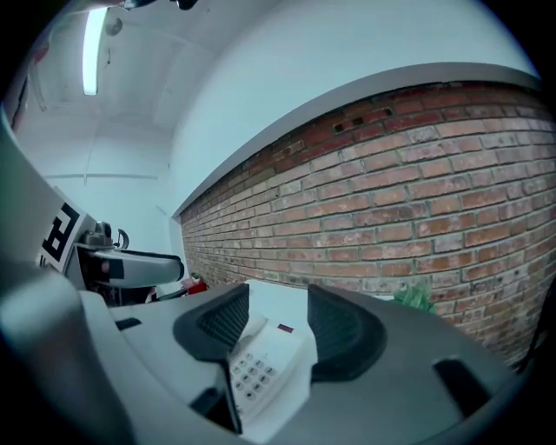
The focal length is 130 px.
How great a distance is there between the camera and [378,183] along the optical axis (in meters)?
0.35

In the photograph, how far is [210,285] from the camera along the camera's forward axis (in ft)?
3.81

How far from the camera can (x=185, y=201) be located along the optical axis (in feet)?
3.71

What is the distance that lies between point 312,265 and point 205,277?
123.8 cm

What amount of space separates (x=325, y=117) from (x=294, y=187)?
31.2cm

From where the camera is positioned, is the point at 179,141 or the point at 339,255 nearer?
the point at 339,255

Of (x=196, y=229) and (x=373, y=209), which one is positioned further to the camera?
(x=196, y=229)

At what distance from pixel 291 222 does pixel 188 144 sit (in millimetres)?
1335

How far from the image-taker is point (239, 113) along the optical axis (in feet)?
1.75

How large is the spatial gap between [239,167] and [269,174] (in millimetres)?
267

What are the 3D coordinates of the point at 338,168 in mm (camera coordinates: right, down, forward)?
(215, -185, 422)

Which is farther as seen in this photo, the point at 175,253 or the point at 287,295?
the point at 175,253

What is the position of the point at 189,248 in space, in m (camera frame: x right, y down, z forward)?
(-1.145, 0.363, 1.516)

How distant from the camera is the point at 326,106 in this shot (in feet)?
1.14

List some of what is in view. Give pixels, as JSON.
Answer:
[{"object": "telephone", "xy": [260, 366]}]

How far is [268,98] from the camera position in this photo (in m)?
0.42

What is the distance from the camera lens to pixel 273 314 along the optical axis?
1.301 feet

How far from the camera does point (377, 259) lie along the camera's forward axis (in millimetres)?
354
